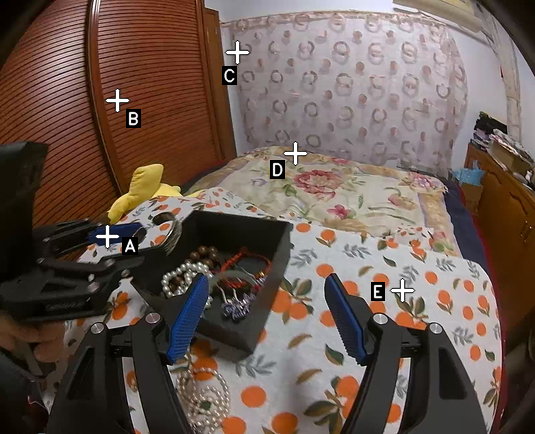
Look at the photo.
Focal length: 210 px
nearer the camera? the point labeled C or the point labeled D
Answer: The point labeled D
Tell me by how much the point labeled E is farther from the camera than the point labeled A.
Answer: Approximately 3.6 cm
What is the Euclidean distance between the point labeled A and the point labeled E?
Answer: Approximately 31.6 cm
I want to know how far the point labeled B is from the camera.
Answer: Approximately 56.9 cm
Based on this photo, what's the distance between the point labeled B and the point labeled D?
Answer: Approximately 110.4 cm
